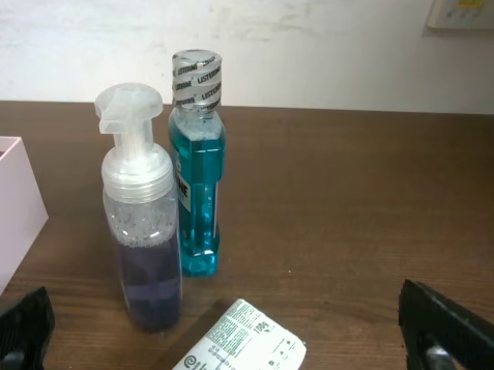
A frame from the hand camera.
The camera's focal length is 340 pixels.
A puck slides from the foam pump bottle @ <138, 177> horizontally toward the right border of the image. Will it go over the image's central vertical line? yes
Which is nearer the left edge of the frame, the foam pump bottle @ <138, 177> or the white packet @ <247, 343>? the foam pump bottle
